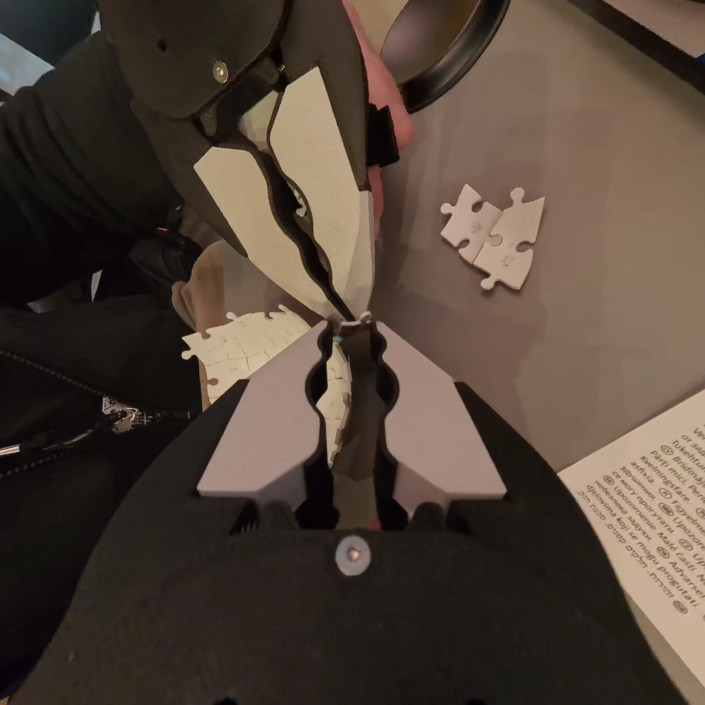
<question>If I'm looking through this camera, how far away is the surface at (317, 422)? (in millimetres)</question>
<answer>79 millimetres</answer>
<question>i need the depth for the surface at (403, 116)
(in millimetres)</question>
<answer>140 millimetres</answer>
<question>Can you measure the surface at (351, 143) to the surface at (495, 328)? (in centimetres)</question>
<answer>9.6 centimetres</answer>
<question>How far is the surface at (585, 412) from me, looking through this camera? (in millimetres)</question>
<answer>108 millimetres</answer>
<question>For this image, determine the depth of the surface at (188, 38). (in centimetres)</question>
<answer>10.2 centimetres</answer>
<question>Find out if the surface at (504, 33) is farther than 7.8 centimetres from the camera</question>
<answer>yes</answer>
